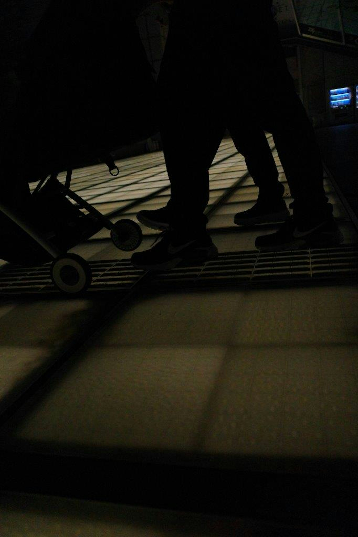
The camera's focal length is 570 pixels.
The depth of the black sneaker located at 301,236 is 1.95 m.
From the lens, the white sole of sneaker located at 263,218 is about 2.35 m away.
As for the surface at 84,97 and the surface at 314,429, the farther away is the surface at 84,97.
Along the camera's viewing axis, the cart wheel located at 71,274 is 1.90 m out.
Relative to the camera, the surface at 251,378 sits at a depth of 1.37 m.
